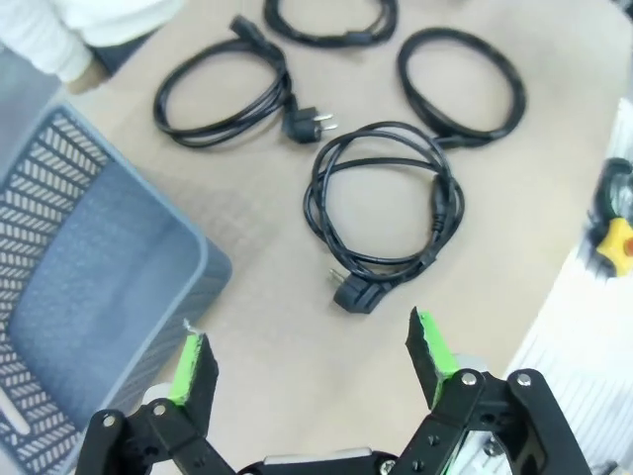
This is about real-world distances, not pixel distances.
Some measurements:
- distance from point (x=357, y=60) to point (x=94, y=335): 43.9 cm.
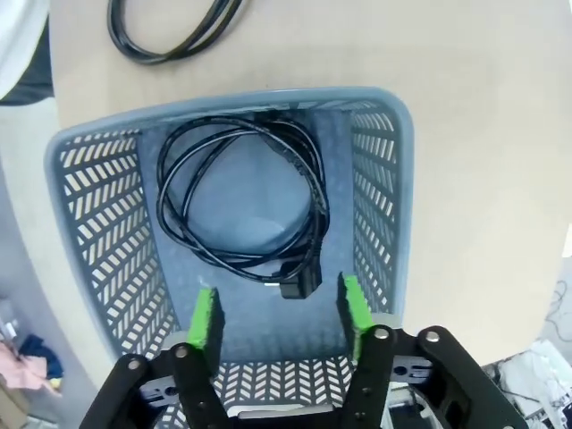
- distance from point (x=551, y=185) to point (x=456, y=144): 15.5 cm.
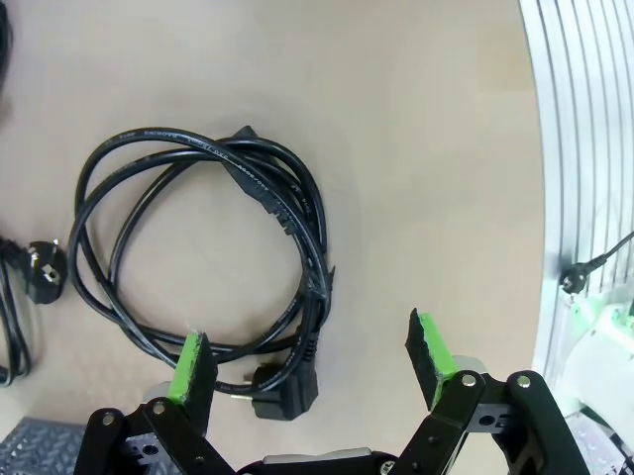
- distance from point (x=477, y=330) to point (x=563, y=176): 25.1 cm.
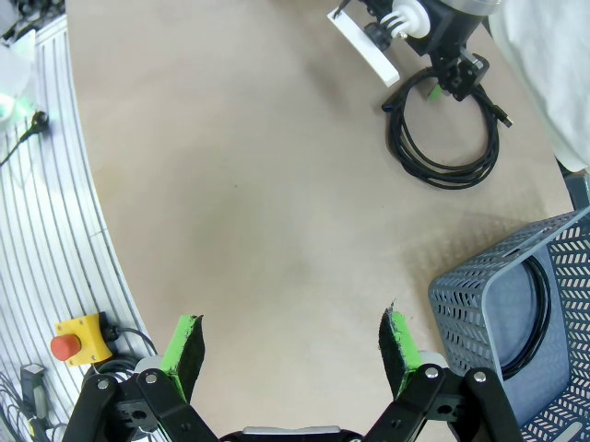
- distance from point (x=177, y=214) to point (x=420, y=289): 28.4 cm.
